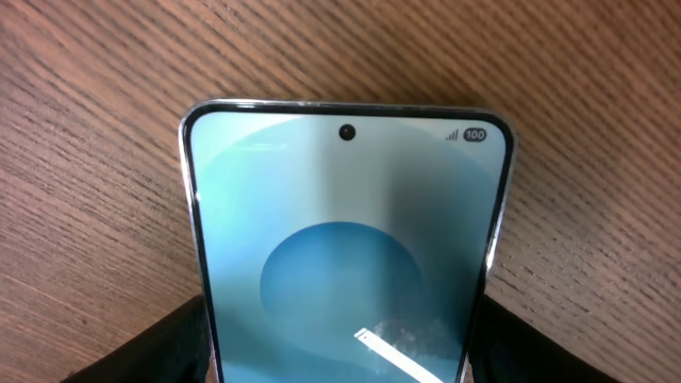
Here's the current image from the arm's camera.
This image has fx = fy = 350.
claw tip to the phone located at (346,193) distance: 4 centimeters
